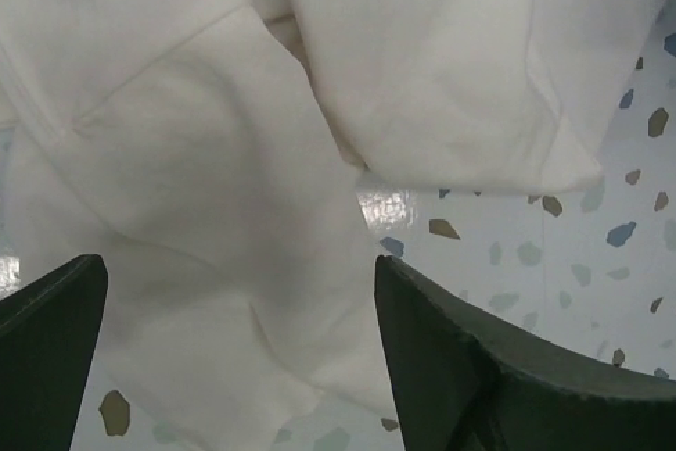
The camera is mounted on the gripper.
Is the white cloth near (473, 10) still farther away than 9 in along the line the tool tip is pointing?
Nope
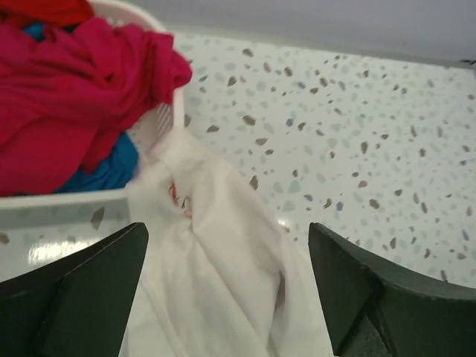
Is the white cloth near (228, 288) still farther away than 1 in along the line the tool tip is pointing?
Yep
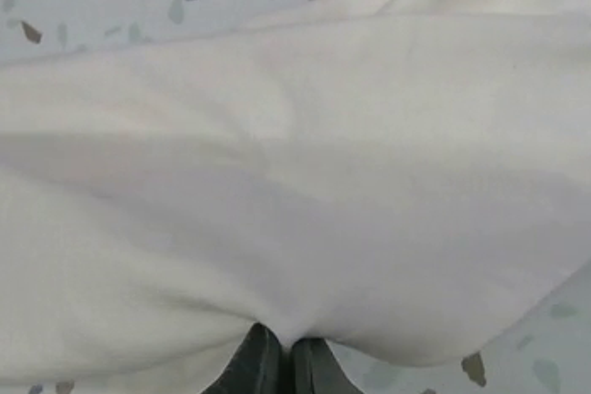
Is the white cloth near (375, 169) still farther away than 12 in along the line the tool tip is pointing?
Nope
